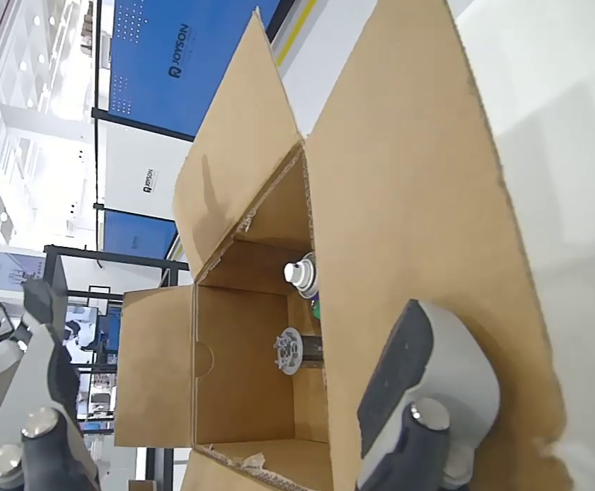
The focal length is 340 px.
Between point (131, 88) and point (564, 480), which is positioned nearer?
point (564, 480)

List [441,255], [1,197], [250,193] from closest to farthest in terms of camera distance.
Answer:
[441,255] < [250,193] < [1,197]

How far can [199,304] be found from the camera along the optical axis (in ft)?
1.498

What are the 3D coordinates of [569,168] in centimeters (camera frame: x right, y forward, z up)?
(18.2, 25.2, 5.1)

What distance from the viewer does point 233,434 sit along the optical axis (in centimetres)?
41.1

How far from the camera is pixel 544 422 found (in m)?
0.085

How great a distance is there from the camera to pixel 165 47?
6.854 ft

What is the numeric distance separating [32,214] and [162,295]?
18.683ft

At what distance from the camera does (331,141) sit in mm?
202

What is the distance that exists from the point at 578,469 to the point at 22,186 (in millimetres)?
6339

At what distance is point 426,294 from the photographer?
0.126 meters

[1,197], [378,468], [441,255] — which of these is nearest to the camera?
[378,468]

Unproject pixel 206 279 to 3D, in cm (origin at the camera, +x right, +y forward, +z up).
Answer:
(-12.5, 45.9, -5.1)

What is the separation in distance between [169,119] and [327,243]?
8.581 ft

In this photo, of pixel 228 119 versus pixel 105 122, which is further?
pixel 105 122

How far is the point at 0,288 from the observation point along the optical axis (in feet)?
9.970

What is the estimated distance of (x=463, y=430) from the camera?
0.077 m

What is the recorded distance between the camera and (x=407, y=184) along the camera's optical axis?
5.64 inches

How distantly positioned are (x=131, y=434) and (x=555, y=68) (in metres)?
0.557

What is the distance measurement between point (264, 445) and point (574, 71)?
0.450 meters

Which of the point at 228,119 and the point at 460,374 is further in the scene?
the point at 228,119

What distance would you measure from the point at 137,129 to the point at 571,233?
8.818 ft

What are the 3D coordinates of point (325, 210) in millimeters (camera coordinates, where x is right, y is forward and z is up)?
(16, 202, 18)
